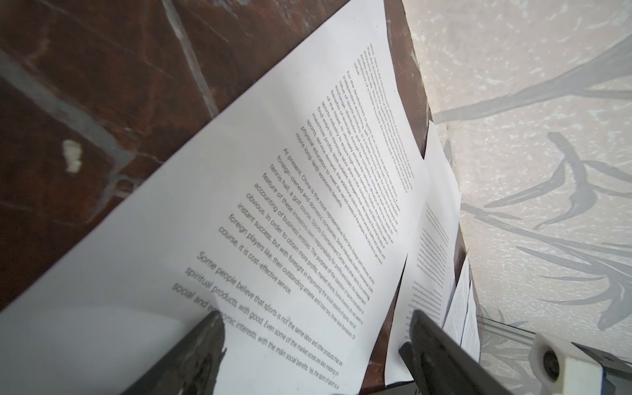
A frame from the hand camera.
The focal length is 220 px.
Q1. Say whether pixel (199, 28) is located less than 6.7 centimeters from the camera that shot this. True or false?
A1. false

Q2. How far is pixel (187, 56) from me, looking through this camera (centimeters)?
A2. 8.9 centimeters

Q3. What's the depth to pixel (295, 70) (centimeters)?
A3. 13.0 centimeters

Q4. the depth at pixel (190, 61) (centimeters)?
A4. 9.0 centimeters

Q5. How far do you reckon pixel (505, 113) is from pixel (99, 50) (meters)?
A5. 0.411 meters

